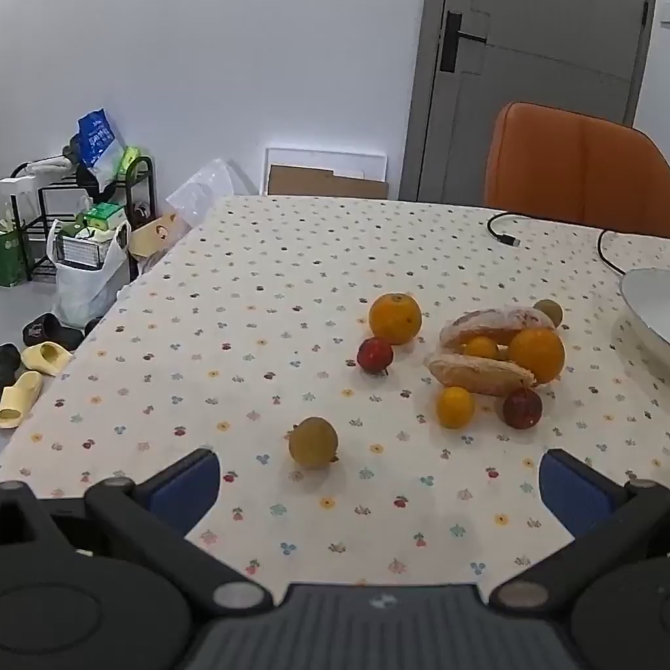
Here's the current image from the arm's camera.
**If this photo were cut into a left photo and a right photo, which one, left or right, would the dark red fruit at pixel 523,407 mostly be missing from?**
left

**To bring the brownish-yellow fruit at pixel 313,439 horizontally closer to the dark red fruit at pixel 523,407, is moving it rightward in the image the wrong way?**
no

